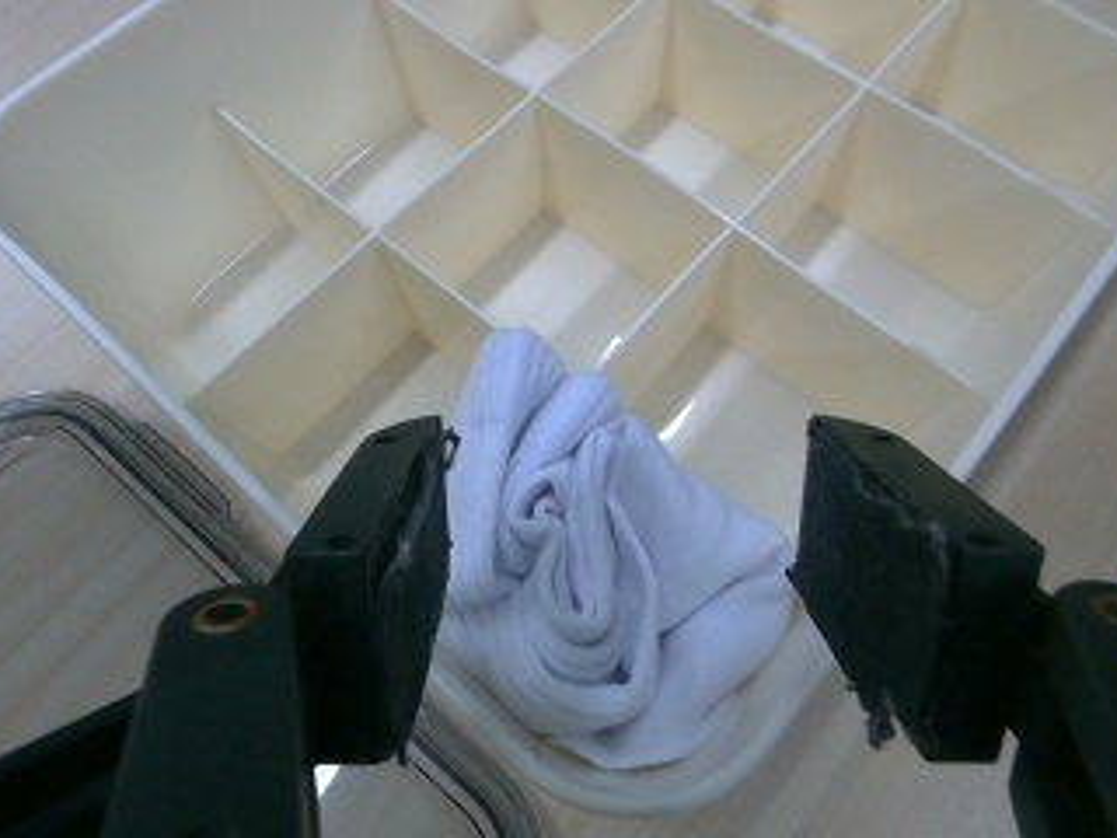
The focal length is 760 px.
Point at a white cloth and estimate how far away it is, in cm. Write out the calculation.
Pixel: (619, 595)
Endpoints: (480, 676), (669, 457)
Size in the image = sqrt((669 - 480)**2 + (676 - 457)**2) = 289 px
Real size ~ 5.3 cm
Distance from the camera = focal length * real size / size in the image = 760 * 5.3 / 289 = 13.9 cm
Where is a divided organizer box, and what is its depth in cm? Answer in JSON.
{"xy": [469, 190], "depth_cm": 19.9}
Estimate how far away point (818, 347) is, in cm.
19.0
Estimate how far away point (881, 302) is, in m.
0.226
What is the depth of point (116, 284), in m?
0.200
